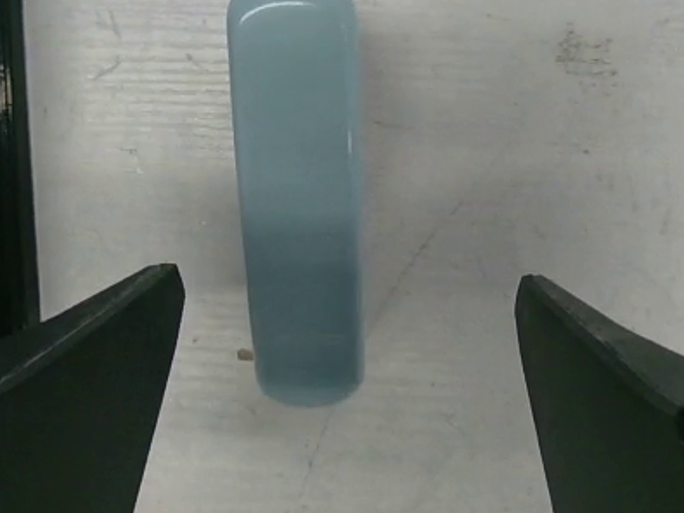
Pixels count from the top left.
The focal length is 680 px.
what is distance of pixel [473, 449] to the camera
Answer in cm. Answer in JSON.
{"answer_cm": 21.4}
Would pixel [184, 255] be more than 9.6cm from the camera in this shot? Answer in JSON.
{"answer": true}
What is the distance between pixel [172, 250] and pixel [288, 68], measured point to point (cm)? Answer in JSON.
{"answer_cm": 7.5}
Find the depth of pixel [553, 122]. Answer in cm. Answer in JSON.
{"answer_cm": 19.1}
